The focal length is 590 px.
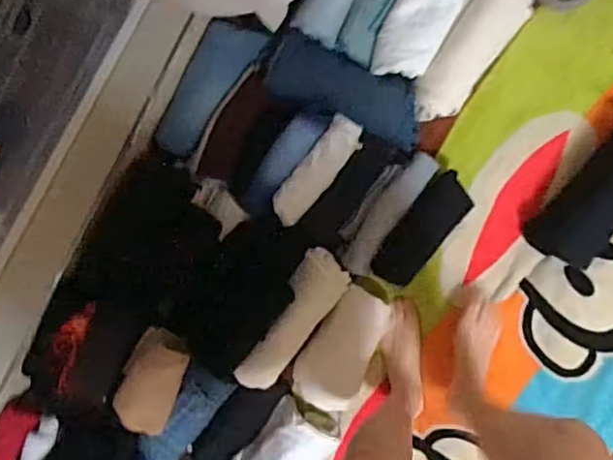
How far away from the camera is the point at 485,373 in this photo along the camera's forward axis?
3.592ft

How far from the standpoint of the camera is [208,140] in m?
1.111

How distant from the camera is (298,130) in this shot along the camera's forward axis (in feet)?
3.556

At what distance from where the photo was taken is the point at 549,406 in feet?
3.683

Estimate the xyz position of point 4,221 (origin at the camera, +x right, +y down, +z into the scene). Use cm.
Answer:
(-53.8, -1.9, 104.4)

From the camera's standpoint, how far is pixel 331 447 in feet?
3.840

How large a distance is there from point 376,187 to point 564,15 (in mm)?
452

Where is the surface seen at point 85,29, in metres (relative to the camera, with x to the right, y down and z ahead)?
(-0.360, -0.328, 0.917)

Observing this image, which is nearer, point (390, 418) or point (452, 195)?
point (390, 418)

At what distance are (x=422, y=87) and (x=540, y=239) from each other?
0.360 metres

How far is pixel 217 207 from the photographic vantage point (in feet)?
3.679

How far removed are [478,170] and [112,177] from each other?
0.686m

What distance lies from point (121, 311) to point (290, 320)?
12.75 inches

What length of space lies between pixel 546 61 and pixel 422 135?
25.6cm

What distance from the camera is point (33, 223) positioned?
1096 millimetres

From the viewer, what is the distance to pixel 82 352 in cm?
115.2

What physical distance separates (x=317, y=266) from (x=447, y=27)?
0.493 m

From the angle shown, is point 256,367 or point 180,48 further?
point 256,367

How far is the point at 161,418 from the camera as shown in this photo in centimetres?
113.2

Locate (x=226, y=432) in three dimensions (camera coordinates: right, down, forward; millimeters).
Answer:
(-164, 404, 1255)

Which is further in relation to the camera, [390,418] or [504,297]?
[504,297]
